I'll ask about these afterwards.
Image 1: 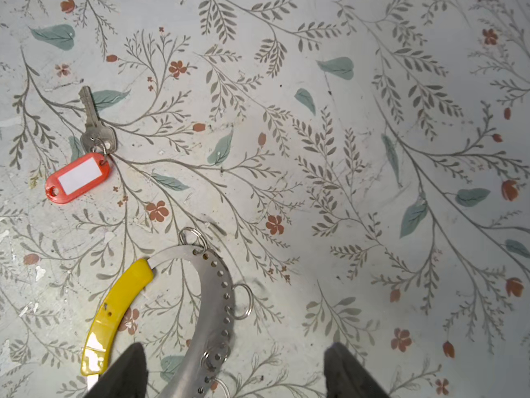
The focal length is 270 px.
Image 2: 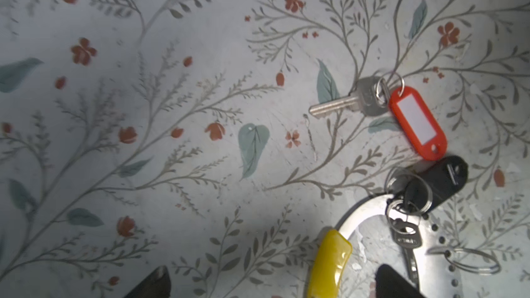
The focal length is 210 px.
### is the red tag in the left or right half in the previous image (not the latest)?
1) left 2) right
1

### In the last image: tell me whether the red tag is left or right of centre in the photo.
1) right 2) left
1

